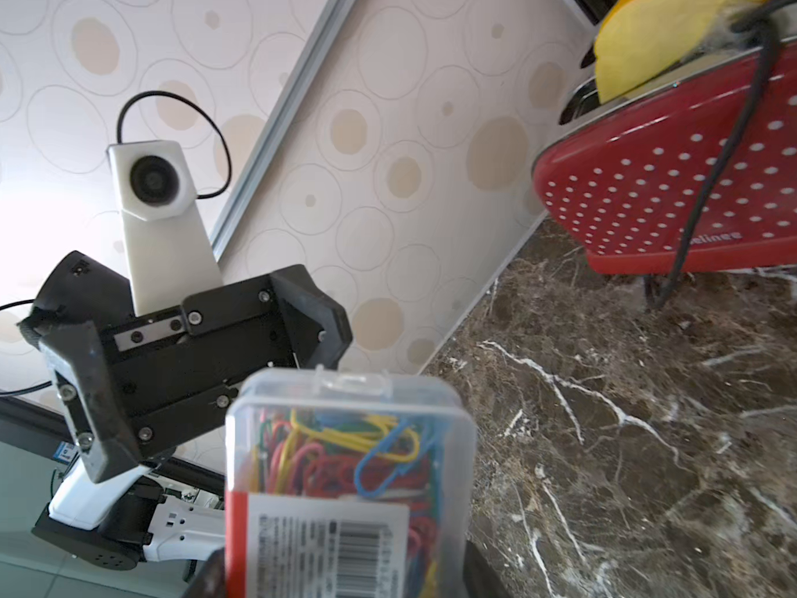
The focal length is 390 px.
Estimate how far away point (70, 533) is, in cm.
42.3
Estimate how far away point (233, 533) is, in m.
0.079
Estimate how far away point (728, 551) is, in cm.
29.3
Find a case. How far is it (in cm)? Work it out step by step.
Location: (348, 449)
Edges: (227, 530), (466, 530)
Apparent span = 466 − 227 = 239 px
True span ≈ 4.8 cm
Distance from the camera = focal length × true span ÷ apparent span = 390 × 4.8 ÷ 239 = 7.8 cm
